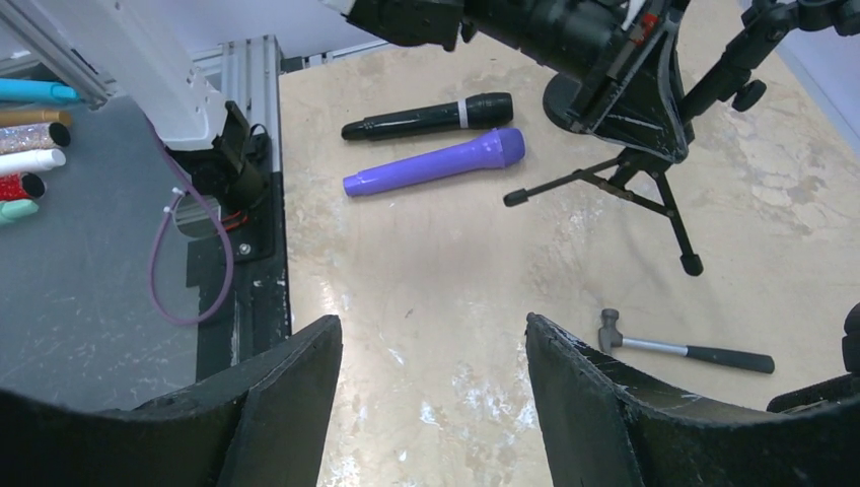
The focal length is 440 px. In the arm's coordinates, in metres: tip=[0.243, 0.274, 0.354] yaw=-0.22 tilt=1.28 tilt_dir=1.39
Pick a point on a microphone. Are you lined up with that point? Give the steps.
Microphone: at (494, 151)
Where the gripper would land, going straight down: (472, 421)
Error right in the picture ≈ 0.039 m
Error up in the picture ≈ 0.304 m
Picture right, in the arm's axes = (cos(yaw), sin(yaw)) = (cos(-0.22), sin(-0.22)) = (0.976, -0.218)
Picture up, in the arm's axes = (-sin(yaw), cos(yaw)) = (0.218, 0.976)
Move = error right × picture right + error up × picture up = 0.039 × (0.976, -0.218) + 0.304 × (0.218, 0.976) = (0.104, 0.288) m
New position = tip + move = (0.243, 0.274) + (0.104, 0.288) = (0.347, 0.562) m
Length of the move = √(0.104² + 0.288²) = 0.306 m
Lined up (within 0.02 m)? 0.306 ≥ 0.02, so no
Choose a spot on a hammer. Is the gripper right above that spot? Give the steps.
Hammer: at (735, 359)
Where the gripper would land, going straight down: (472, 421)
Error right in the picture ≈ 0.264 m
Error up in the picture ≈ 0.052 m
Picture right, in the arm's axes = (cos(yaw), sin(yaw)) = (cos(-0.22), sin(-0.22)) = (0.976, -0.218)
Picture up, in the arm's axes = (-sin(yaw), cos(yaw)) = (0.218, 0.976)
Move = error right × picture right + error up × picture up = 0.264 × (0.976, -0.218) + 0.052 × (0.218, 0.976) = (0.269, -0.007) m
New position = tip + move = (0.243, 0.274) + (0.269, -0.007) = (0.512, 0.267) m
Length of the move = √(0.269² + (-0.007)²) = 0.269 m
Lined up (within 0.02 m)? 0.269 ≥ 0.02, so no
